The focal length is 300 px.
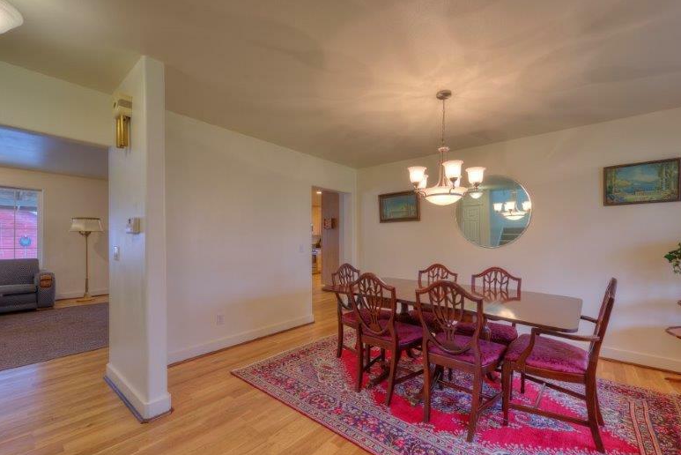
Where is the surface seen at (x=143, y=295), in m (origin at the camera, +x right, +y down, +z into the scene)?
(-1.33, 0.48, 2.17)

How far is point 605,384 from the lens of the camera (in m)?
2.26

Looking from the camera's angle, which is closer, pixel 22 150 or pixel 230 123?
pixel 230 123

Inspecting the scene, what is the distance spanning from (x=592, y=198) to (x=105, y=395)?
4719 millimetres

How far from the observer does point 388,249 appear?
14.9 ft

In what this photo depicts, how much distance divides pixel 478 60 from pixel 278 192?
8.73ft

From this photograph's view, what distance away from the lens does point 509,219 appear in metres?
3.42

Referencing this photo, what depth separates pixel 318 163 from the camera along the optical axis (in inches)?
174

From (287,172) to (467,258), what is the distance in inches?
102

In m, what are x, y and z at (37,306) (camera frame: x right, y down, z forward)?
(-4.76, 1.29, 5.17)

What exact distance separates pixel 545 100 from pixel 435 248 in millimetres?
2137

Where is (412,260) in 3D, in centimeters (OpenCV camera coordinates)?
(108, 50, 428)

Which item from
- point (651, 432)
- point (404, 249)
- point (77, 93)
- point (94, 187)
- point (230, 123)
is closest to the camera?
point (651, 432)

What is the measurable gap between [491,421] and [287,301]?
271cm

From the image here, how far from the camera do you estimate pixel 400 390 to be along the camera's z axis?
2314mm

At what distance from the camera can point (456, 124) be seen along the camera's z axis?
3.08 meters

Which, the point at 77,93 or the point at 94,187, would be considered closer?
the point at 77,93

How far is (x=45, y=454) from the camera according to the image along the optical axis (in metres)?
1.78

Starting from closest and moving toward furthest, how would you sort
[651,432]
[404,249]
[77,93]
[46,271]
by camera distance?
[651,432], [77,93], [404,249], [46,271]

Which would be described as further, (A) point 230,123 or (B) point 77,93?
(A) point 230,123

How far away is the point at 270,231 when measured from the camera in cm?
384

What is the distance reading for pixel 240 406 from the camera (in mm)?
2174

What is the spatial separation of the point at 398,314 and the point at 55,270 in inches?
262
